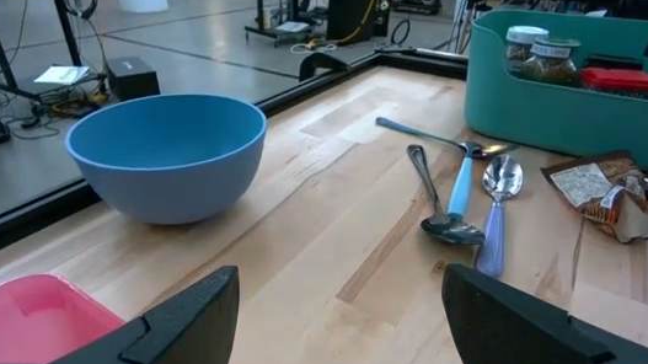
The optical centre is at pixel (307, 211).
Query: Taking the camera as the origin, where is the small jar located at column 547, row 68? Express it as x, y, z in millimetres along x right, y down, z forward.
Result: (257, -154, 423)
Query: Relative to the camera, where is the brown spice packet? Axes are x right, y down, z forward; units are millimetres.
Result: (265, -28, 361)
